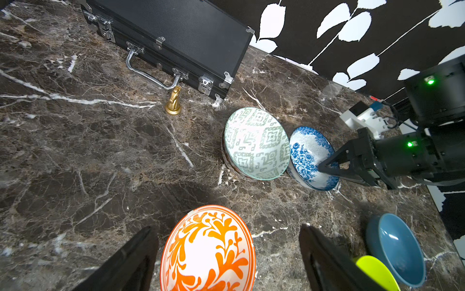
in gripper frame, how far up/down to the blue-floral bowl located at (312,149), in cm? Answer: The up/down offset of the blue-floral bowl located at (312,149) from the tool axis, in the end effector's frame, is 7.7 centimeters down.
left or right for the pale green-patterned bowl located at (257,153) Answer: To center on the pale green-patterned bowl located at (257,153), the arm must translate right.
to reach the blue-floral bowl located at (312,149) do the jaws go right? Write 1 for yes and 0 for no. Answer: 1
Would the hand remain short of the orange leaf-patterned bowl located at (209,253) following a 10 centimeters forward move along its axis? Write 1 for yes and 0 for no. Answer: 0
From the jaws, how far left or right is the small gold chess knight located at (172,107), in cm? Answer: The side offset from the fingertips to the small gold chess knight located at (172,107) works out to 10.1 centimeters to the left.
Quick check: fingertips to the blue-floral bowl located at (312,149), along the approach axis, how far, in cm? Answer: Depth-wise, along the approach, the blue-floral bowl located at (312,149) lies in front of the fingers by 23.1 centimeters.
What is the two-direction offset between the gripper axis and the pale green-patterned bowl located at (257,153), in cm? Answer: The alignment correction needed for the pale green-patterned bowl located at (257,153) in the tool frame is 5.5 centimeters to the right and 6.8 centimeters down.
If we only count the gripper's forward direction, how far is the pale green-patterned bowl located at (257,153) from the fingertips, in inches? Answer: Ignoring sideways offset, the pale green-patterned bowl located at (257,153) is ahead of the fingertips along the tool axis by 7.8 inches.
